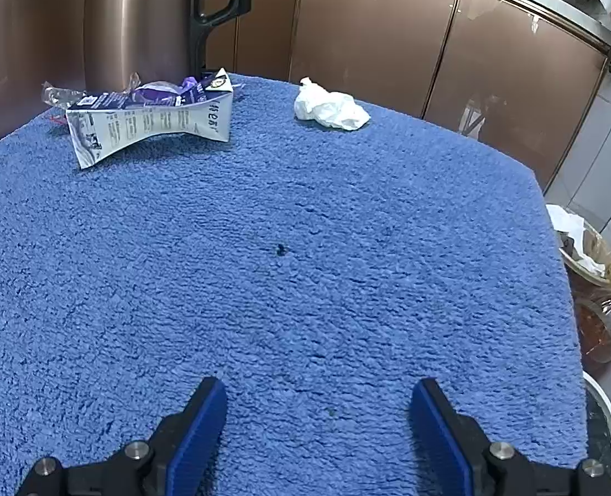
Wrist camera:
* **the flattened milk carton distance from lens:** 8.7 inches
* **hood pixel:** hood not visible
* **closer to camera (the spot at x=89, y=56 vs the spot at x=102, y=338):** the spot at x=102, y=338
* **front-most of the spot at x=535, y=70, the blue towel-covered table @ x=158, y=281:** the blue towel-covered table @ x=158, y=281
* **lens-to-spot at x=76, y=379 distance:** 4.3 inches
